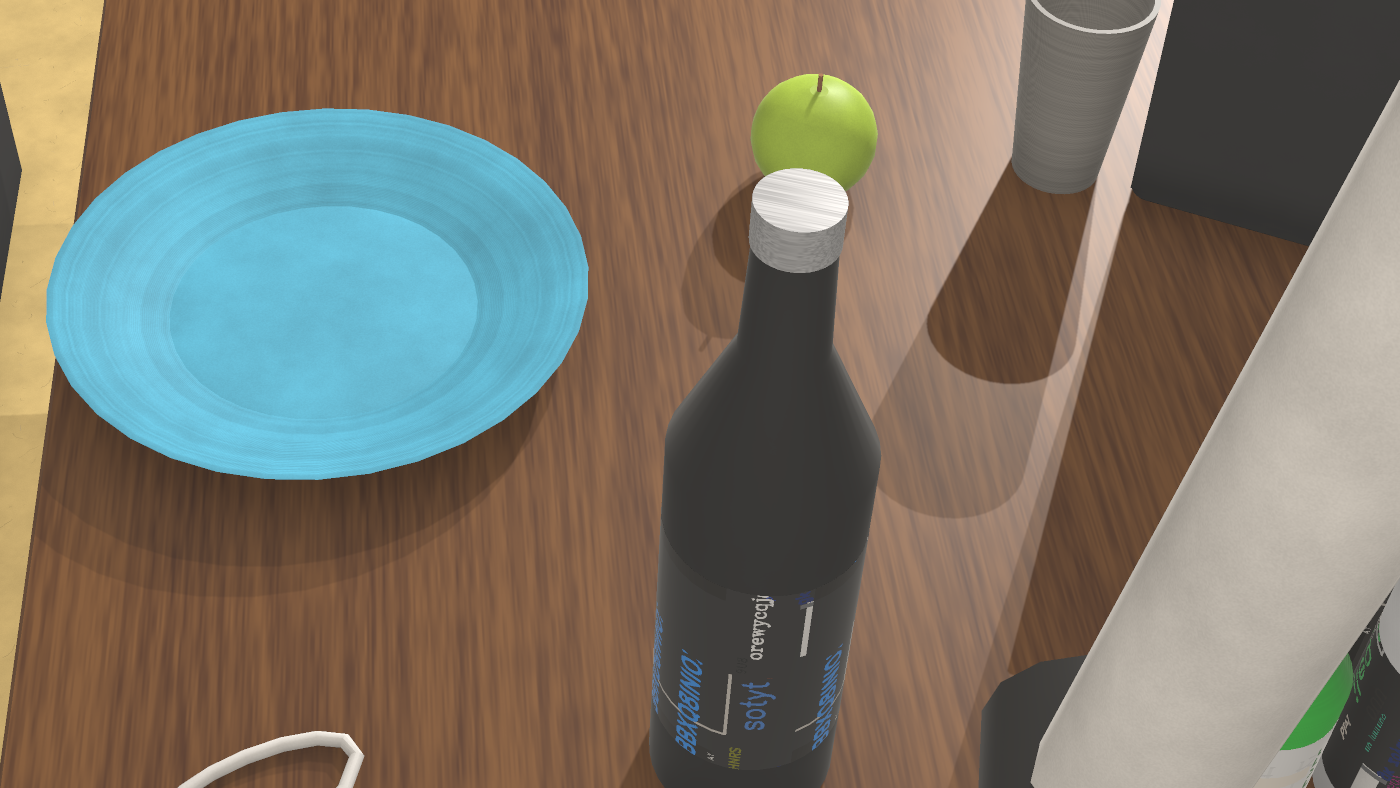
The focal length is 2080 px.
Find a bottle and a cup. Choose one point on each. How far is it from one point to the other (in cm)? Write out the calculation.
Bottle: pixel (765, 519), depth ≈ 70.2 cm
Cup: pixel (1074, 86), depth ≈ 105.4 cm
Difference in the image plane ≈ 25.9 cm
Depth difference = 105.4 - 70.2 = 35.2 cm
Distance = √(difference in the image plane² + depth difference²) = √(25.9² + 35.2²) = 43.7 cm
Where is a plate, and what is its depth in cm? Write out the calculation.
Location: (317, 294)
Edge pixels: (47, 294), (587, 294)
Apparent span = 587 - 47 = 540 px
Actual span ≈ 25.7 cm
Depth = focal length · actual span / apparent span = 2080 · 25.7 / 540 = 99.0 cm
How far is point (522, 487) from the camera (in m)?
0.956
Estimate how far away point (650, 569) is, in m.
0.926
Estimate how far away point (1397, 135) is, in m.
0.449
